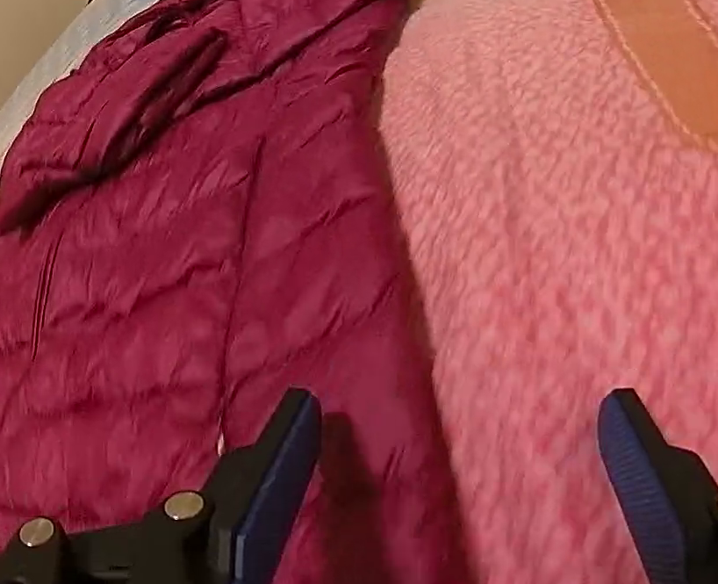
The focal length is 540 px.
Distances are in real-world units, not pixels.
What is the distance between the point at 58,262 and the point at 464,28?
0.246m

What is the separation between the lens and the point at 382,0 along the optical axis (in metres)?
0.264

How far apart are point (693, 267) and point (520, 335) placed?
0.163ft

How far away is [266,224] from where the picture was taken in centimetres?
19.0

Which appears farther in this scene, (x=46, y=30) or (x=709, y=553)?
(x=46, y=30)

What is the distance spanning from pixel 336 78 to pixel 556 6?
0.108m

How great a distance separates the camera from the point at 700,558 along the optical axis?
0.058m

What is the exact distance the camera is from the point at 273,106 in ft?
0.791

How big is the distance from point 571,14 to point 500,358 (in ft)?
0.544

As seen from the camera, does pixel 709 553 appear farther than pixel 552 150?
No

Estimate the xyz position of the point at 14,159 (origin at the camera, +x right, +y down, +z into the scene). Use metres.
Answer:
(-0.322, -0.111, 0.409)

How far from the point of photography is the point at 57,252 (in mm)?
273

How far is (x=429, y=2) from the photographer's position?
26.5 cm

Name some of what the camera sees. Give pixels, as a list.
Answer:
- jacket (171, 286)

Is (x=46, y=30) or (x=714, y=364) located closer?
(x=714, y=364)

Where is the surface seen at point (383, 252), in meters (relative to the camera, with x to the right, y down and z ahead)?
(0.007, -0.012, 0.162)

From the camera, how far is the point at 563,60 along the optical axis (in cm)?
18.6

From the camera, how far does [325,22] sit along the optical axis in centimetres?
26.6
